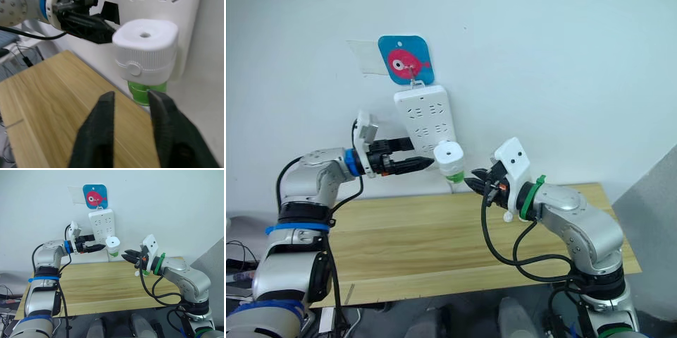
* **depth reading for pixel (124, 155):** 32.0 centimetres
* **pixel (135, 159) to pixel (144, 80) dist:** 22.8 centimetres
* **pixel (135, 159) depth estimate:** 31.2 centimetres
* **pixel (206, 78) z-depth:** 21.4 centimetres
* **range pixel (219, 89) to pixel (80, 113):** 31.3 centimetres
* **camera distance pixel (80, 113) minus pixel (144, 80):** 26.6 centimetres
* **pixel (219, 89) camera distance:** 20.9 centimetres
